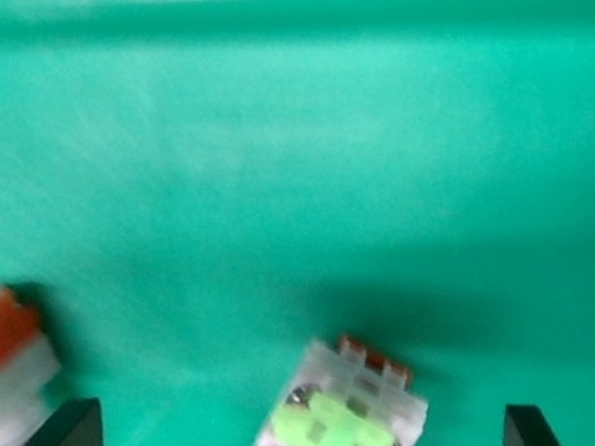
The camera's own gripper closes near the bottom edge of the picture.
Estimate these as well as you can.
How far in the gripper's pointing direction does the green tray seen at column 573, row 174 lie beyond the fingertips (cm)?
1.4 cm.
Using the camera on my hand, how far up or down is the green tray seen at column 573, row 174 from where I point (cm)?
Up: 6.4 cm.
What lateral offset do the fingertips have to make up to be aligned with the green tray seen at column 573, row 174 (cm)?
Right: 6.8 cm.
